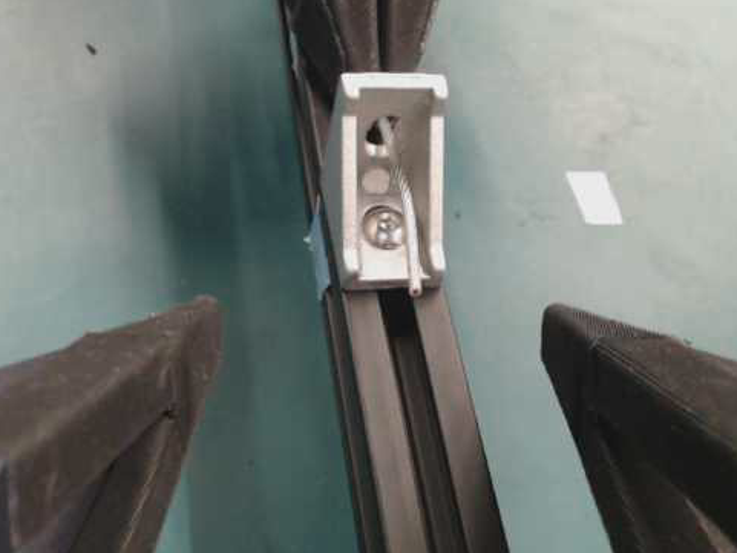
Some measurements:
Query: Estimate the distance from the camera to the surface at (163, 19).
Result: ~26.5 cm
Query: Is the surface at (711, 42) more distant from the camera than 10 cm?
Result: yes
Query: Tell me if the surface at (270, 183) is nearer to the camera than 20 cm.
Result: no
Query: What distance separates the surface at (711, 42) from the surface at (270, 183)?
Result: ~15.3 cm
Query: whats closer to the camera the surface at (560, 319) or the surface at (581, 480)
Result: the surface at (560, 319)
